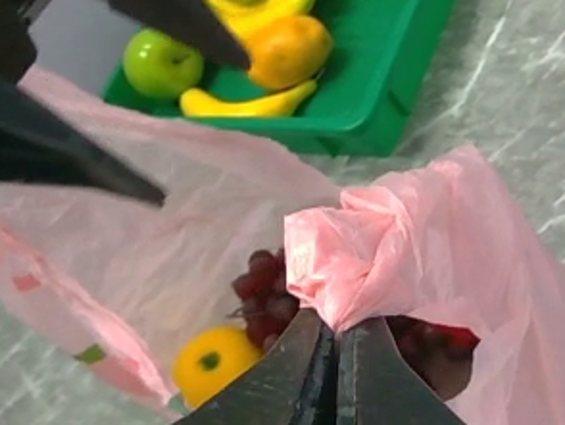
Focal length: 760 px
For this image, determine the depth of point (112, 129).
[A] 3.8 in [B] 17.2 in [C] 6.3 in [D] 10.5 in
B
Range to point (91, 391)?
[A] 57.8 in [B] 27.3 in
B
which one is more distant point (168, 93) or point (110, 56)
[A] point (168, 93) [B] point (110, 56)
B
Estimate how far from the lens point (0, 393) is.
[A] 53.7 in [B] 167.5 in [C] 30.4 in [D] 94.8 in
C
